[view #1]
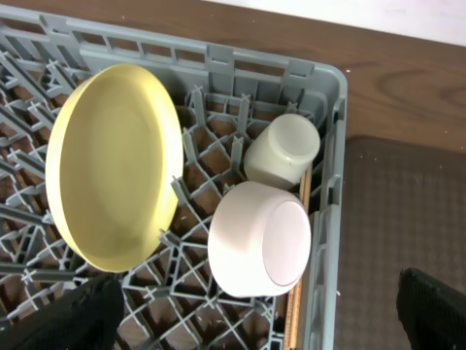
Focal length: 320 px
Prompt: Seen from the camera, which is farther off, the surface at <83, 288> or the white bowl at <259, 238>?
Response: The white bowl at <259, 238>.

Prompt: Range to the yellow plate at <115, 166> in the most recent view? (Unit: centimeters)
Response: Approx. 30.1 cm.

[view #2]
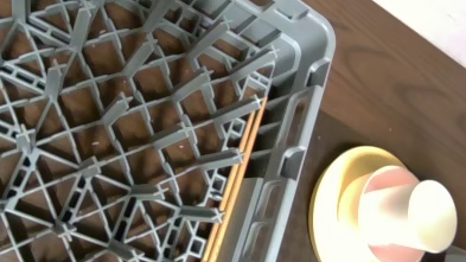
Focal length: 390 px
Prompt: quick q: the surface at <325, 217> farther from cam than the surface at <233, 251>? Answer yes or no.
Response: Yes.

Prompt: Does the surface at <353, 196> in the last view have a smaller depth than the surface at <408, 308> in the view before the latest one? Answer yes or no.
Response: No.

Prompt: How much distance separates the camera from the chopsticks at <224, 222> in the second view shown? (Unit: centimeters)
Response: Approx. 38.1 cm.

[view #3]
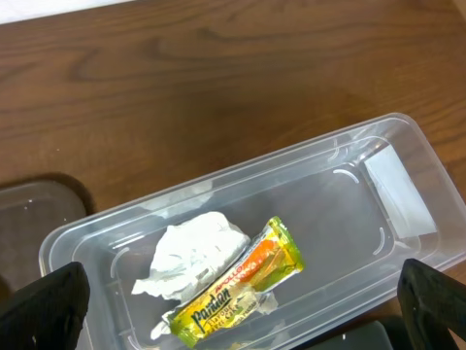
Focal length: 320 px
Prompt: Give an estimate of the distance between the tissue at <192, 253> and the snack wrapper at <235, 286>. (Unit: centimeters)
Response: Approx. 4.8 cm.

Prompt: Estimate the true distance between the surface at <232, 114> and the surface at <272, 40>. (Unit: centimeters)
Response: Approx. 12.1 cm.

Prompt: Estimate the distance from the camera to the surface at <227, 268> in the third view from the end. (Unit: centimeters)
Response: Approx. 28.2 cm.

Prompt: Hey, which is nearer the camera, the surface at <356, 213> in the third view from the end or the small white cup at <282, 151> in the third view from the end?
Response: The small white cup at <282, 151> in the third view from the end.

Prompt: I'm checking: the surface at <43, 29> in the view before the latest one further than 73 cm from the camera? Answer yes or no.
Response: No.

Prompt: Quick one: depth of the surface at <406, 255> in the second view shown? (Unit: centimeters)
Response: Approx. 46.7 cm.

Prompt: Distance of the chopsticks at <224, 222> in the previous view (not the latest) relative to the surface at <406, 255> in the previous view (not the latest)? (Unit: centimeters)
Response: Approx. 23.5 cm.

